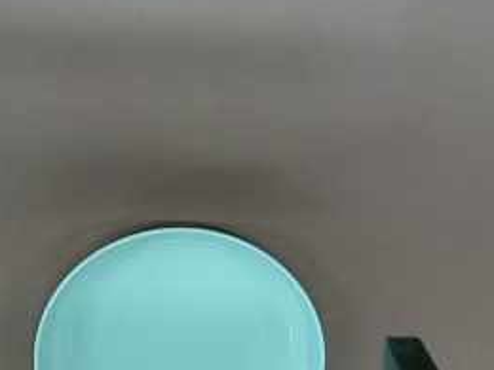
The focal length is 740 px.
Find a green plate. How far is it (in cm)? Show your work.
Location: (181, 357)
Edges: (35, 359), (323, 359)
Span in the image = 323 - 35 = 288 px
Physical span ≈ 19.7 cm
Distance from the camera = focal length × physical span / span in the image = 740 × 19.7 / 288 = 50.6 cm
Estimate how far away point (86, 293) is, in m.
0.507
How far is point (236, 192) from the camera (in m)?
0.506
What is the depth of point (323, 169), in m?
0.505
